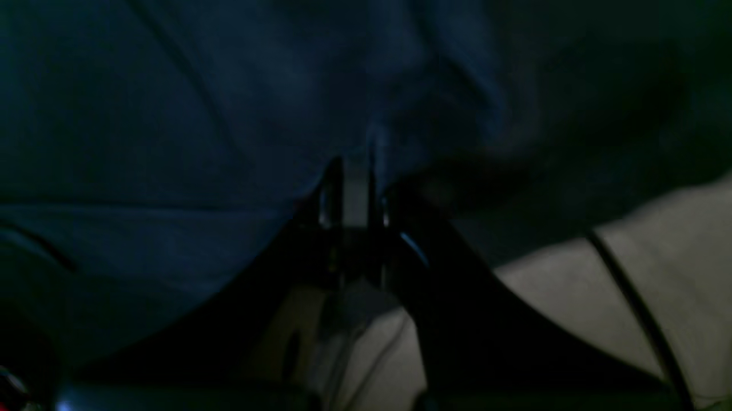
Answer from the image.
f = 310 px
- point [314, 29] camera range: 5.5 inches
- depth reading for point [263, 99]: 6.0 inches
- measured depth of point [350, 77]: 5.7 inches
